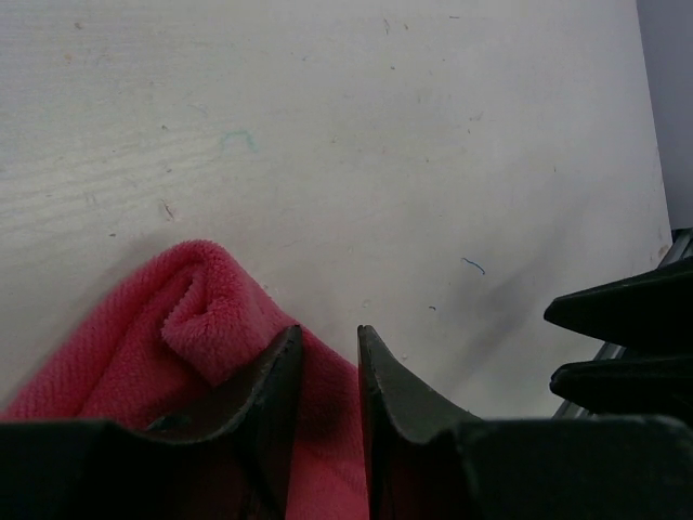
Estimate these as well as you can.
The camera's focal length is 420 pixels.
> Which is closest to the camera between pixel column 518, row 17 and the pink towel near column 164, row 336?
The pink towel near column 164, row 336 sits closer.
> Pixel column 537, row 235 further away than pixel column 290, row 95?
Yep.
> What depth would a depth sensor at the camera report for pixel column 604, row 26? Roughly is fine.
Roughly 41 cm from the viewpoint.
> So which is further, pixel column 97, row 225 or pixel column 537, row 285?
Pixel column 537, row 285 is more distant.
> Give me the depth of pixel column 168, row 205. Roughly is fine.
About 13 cm from the camera.
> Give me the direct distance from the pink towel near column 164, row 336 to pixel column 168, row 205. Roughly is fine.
Close to 4 cm.
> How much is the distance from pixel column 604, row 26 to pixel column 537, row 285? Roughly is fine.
About 30 cm, straight-line.
